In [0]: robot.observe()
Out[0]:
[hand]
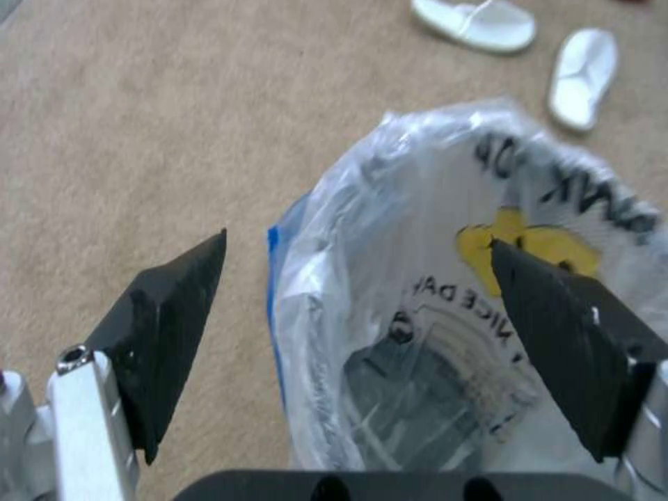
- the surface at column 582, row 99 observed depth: 58.2cm
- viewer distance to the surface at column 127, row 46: 59.8cm
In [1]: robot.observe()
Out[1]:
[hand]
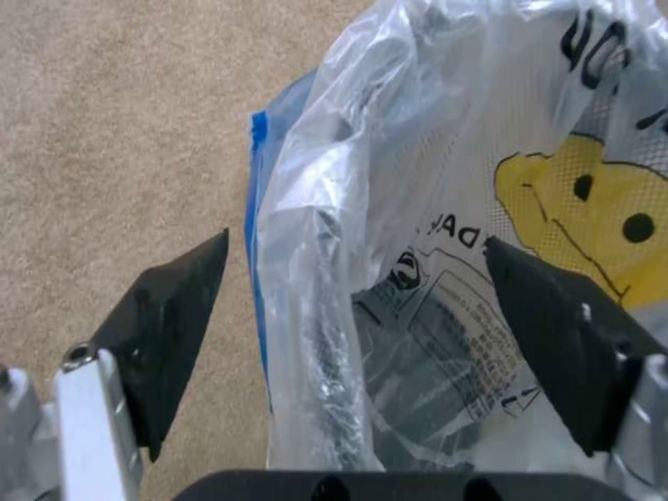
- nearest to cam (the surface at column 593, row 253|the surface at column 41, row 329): The surface at column 593, row 253
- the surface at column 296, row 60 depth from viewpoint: 43.3cm
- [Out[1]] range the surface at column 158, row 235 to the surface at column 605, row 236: 37.3cm
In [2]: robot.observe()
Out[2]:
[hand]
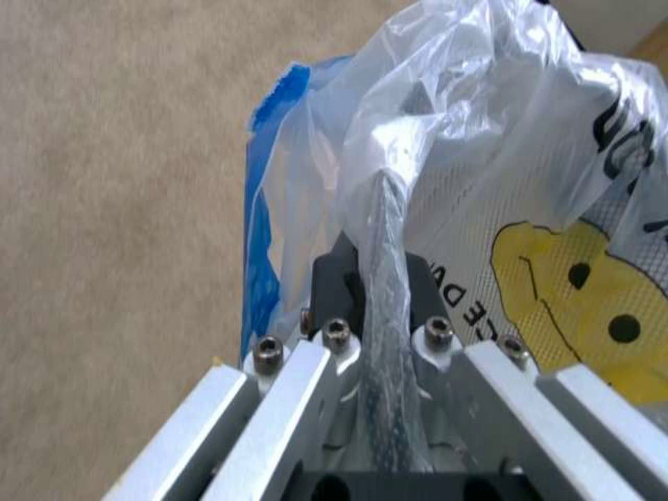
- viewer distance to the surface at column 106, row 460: 37.4cm
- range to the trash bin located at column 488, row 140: 16.6cm
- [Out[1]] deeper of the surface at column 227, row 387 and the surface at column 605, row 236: The surface at column 227, row 387
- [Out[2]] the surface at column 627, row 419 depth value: 7.0cm
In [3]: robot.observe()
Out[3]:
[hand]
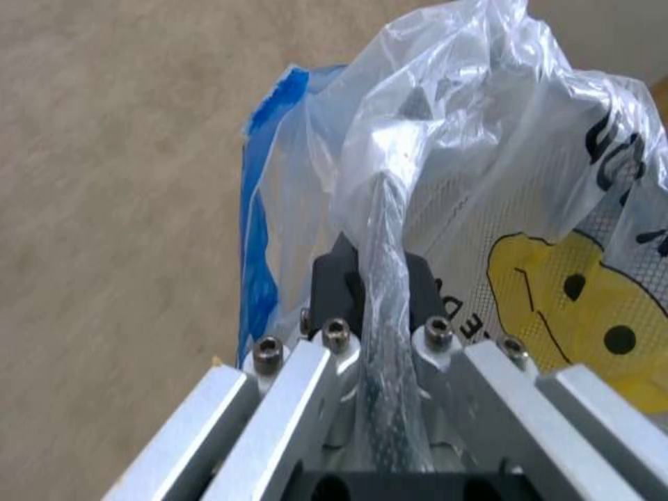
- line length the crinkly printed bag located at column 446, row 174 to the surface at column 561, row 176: 6.8cm
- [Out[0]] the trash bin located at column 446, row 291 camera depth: 31.3cm
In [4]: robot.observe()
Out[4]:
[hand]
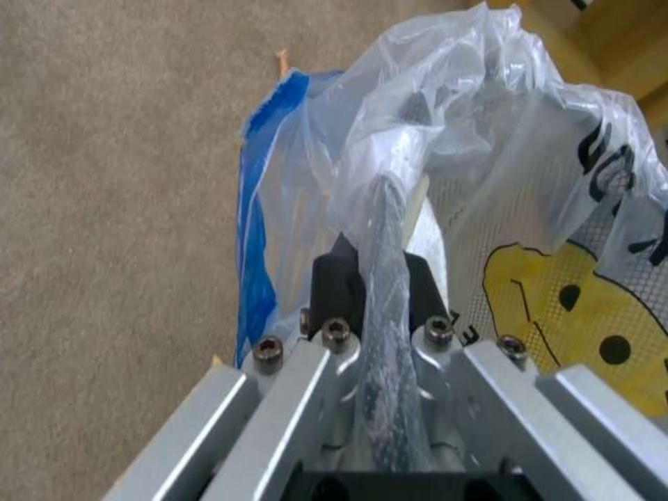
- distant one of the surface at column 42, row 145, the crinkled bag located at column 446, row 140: The surface at column 42, row 145
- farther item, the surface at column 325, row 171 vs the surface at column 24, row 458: The surface at column 24, row 458
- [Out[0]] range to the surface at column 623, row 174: 54.9cm
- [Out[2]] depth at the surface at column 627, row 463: 6.5cm
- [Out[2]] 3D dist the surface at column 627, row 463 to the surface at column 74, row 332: 50.3cm
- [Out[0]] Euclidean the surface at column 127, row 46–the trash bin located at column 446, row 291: 63.4cm
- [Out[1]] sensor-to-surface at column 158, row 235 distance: 35.1cm
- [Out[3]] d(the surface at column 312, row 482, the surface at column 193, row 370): 40.9cm
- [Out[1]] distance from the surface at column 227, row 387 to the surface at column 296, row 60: 30.8cm
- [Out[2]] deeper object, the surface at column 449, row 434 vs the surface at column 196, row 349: The surface at column 196, row 349
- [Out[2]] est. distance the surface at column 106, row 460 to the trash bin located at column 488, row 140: 44.8cm
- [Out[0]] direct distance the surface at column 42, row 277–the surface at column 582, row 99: 84.8cm
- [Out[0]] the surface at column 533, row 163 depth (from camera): 22.9cm
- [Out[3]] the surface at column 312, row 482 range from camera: 6.3cm
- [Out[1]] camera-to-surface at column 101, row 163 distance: 36.2cm
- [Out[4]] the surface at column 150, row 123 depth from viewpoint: 41.0cm
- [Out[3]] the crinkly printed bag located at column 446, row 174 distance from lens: 17.1cm
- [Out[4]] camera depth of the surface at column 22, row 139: 34.1cm
